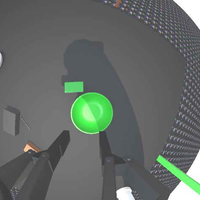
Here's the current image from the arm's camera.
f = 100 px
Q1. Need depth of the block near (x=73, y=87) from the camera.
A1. Approximately 10.2 inches

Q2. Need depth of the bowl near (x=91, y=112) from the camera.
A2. Approximately 11.6 inches

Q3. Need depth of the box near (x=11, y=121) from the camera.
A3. Approximately 8.7 inches

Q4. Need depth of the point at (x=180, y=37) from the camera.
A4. Approximately 55.2 inches

